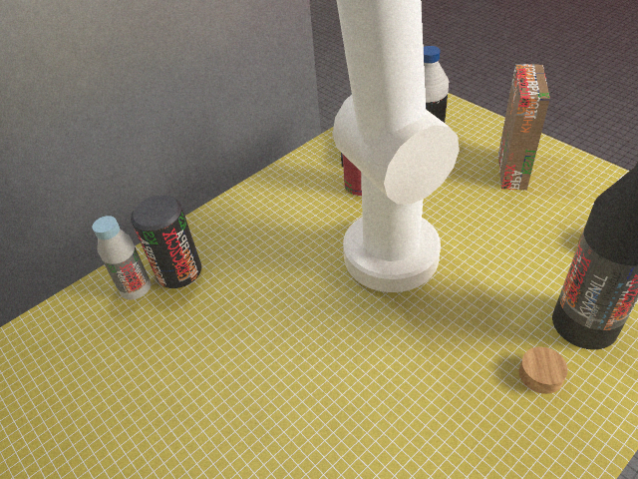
### Tell me whether the box at pixel (522, 126) is closer to the camera than the cylinder at pixel (543, 370).
No.

### i need the depth for the bottle at pixel (121, 258)
[millimeters] No need to be exact. Spell it out.
Seven hundred fifteen millimetres.

### i need the depth for point (164, 327)
[millimeters] No need to be exact. Spell it out.
Seven hundred thirty-three millimetres.

### Would you say point (255, 100) or point (365, 253) is farther from the camera?
Point (255, 100).

### i need the depth for point (426, 246)
[millimeters] No need to be exact. Spell it out.
Seven hundred fifty-one millimetres.

### Tell me how far into the scene point (402, 195) sits, measured from the camera. [millimeters] No need to be exact. Spell it out.
Six hundred twenty-six millimetres.

### depth of point (386, 200)
[millimeters] No need to be exact. Spell it out.
Six hundred sixty-three millimetres.

